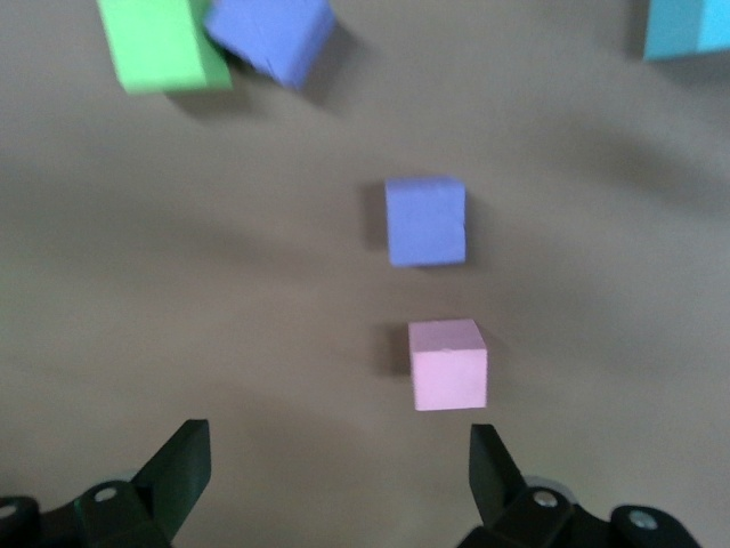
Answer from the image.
(1) To slide the green block at (163, 51) away from the pink block at (447, 348), which way should I push it, left or right, from the camera's view?
A. left
B. right
Solution: A
(2) With 12 o'clock as straight ahead, which is closer to the direction of the green block at (163, 51) for a viewer at the camera looking where it looks: 3 o'clock or 9 o'clock?
A. 3 o'clock
B. 9 o'clock
Solution: B
(3) If a waterline drawn on the image rose steadily from its bottom edge, which of the purple block at (280, 34) or the pink block at (447, 348) would it reach first?
A. the purple block
B. the pink block
Solution: B
(4) Suppose a pointer is wrongly resting on the pink block at (447, 348) instead of the purple block at (280, 34). To fix it, should it slide right or left in the picture?
A. right
B. left
Solution: B
(5) Scanning this photo from bottom to top, which do you reach first, the pink block at (447, 348) or the purple block at (280, 34)?
A. the pink block
B. the purple block
Solution: A
(6) If the gripper moved right, as seen from its wrist camera, would that carry it toward the purple block at (280, 34)?
A. yes
B. no
Solution: B
